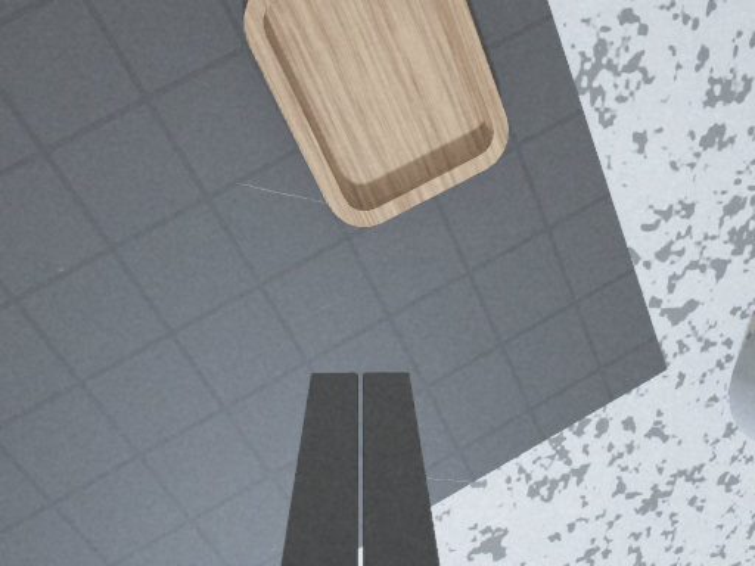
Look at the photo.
Query: How far are the pincers' tips from the tray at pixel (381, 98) (m)?
Result: 0.134 m
Query: How far are the pincers' tips from the spot at pixel (80, 31) (m)?
Result: 0.159 m
Query: How far are the pincers' tips from the spot at pixel (370, 55) (m)?
Result: 0.141 m
Query: How far are the pincers' tips from the spot at pixel (661, 248) (m)?
Result: 0.205 m
